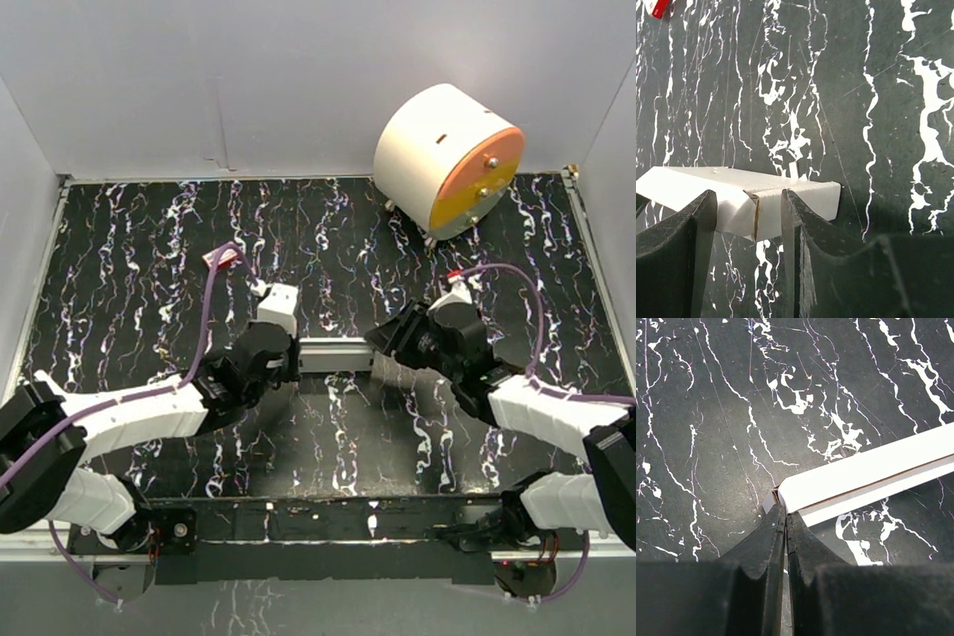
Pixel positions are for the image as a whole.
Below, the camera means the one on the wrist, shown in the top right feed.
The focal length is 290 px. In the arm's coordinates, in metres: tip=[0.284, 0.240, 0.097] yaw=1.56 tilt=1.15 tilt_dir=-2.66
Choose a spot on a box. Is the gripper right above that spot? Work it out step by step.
Box: at (735, 198)
Where the gripper would land: (754, 195)
Error right in the image ≈ -0.007 m
Error up in the image ≈ -0.002 m
Image right, in the arm's axes = (cos(yaw), sin(yaw)) = (cos(1.56), sin(1.56)) = (0.011, 1.000)
Image up, in the arm's axes = (-sin(yaw), cos(yaw)) = (-1.000, 0.011)
Move = error right × image right + error up × image up = -0.007 × (0.011, 1.000) + (-0.002) × (-1.000, 0.011) = (0.002, -0.007) m
Goal = tip + move = (0.284, 0.240) + (0.002, -0.007) = (0.286, 0.233) m
Distance to move = √(0.002² + (-0.007)²) = 0.007 m
Lined up (within 0.02 m)? 0.007 < 0.02, so yes
